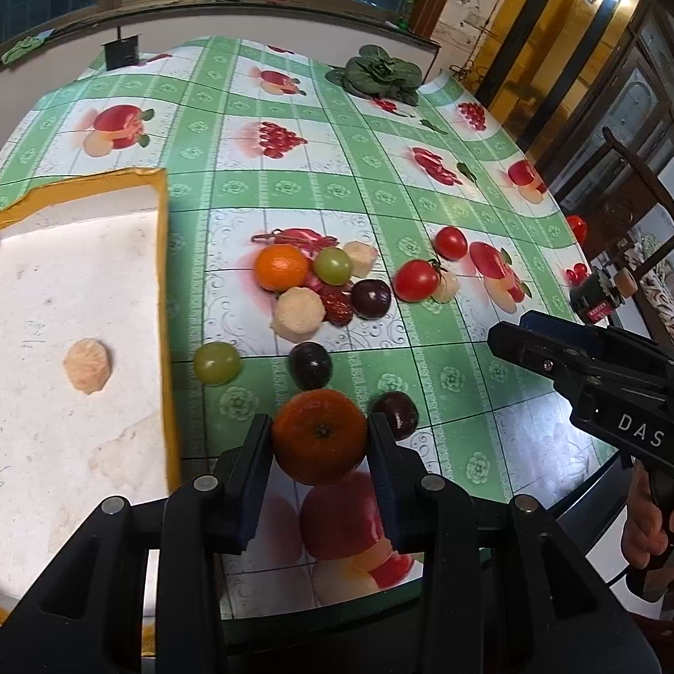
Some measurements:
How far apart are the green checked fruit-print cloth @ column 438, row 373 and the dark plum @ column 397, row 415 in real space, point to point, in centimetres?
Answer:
approx 6.5 centimetres
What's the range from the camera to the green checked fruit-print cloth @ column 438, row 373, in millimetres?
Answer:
Around 217 millimetres.
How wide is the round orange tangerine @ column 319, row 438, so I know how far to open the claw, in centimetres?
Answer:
About 3.3 centimetres.
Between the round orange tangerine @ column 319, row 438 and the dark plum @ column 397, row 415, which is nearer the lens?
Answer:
The round orange tangerine is nearer.
